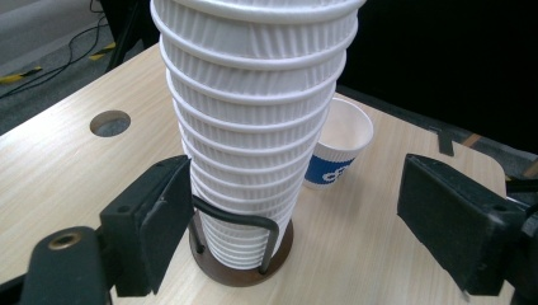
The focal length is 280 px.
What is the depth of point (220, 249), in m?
0.23
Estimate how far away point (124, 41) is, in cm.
126.5
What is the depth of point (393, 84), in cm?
125.2
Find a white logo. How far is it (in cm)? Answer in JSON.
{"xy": [331, 176], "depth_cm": 30.8}
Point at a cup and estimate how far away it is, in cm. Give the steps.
Position in the image: (347, 136)
Endpoints: (327, 187), (356, 105)
Size in the image = sqrt((356 - 327)**2 + (187 - 105)**2) = 87 px
Actual size ~ 10.0 cm
Distance = focal length * actual size / size in the image = 280 * 10.0 / 87 = 32.2 cm
